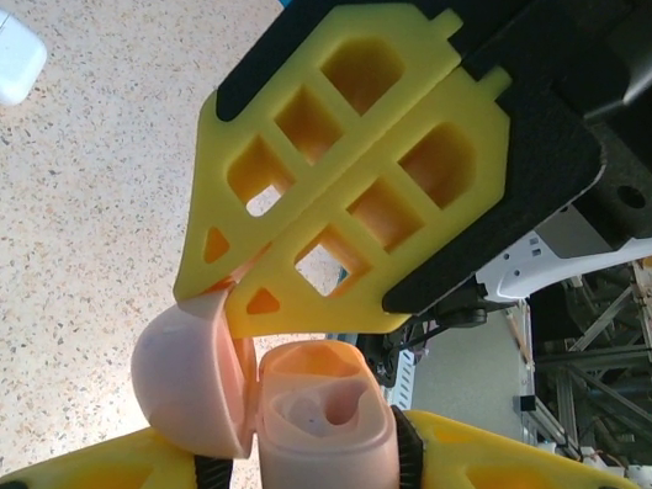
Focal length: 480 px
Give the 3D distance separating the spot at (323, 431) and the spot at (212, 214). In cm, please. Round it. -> 4 centimeters
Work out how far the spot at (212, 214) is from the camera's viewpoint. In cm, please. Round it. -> 8 centimeters
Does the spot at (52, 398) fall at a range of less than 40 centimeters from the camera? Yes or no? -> Yes
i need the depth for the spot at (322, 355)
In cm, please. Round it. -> 9 centimeters
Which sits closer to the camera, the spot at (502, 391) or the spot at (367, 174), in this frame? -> The spot at (367, 174)
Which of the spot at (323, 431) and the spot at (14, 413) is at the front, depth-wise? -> The spot at (323, 431)
